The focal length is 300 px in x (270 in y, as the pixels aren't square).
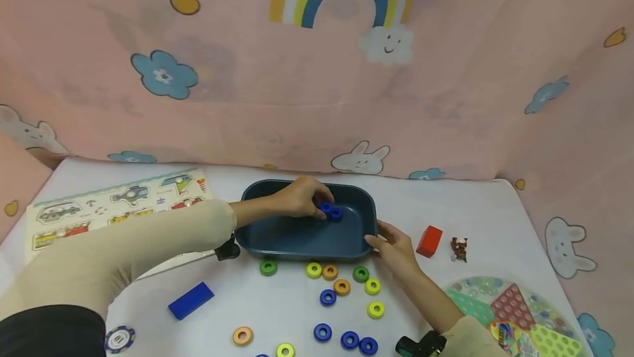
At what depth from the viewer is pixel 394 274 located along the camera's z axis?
44.5 cm

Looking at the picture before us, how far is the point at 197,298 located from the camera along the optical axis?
48.9 centimetres

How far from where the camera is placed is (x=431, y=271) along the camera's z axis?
0.56 meters

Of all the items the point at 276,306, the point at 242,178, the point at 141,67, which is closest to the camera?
the point at 141,67

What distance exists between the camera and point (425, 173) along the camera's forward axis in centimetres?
67.2

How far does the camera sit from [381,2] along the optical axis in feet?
1.22

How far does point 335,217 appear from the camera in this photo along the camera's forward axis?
1.966 ft

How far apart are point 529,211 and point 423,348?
0.47 m

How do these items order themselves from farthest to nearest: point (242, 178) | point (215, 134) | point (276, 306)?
point (242, 178), point (215, 134), point (276, 306)

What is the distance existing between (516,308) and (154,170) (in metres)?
0.77

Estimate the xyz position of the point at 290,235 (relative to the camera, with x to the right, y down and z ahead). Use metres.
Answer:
(-0.050, 0.123, 0.578)

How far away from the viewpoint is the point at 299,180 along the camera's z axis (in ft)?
1.71

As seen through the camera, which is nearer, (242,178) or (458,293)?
(458,293)

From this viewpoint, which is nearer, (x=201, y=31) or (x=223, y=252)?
(x=201, y=31)

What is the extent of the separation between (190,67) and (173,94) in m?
0.06

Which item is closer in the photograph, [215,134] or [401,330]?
[401,330]

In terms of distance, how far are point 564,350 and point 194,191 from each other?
2.422 ft

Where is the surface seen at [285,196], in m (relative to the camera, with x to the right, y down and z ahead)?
(-0.048, 0.032, 0.477)

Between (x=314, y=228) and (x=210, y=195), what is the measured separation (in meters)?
0.23

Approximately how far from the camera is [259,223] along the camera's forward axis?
1.929 feet

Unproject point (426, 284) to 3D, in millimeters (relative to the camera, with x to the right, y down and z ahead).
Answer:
(157, 170, 416)

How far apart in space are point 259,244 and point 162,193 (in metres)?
0.23

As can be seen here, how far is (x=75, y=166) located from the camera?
2.204 ft
